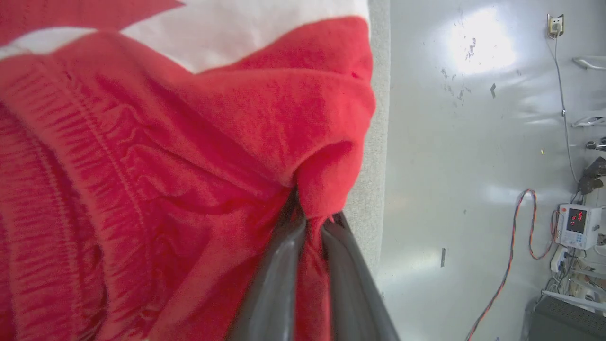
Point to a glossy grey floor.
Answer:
(473, 142)

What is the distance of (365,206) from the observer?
0.177m

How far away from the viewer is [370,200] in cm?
17.9

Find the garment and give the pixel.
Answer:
[156,190]
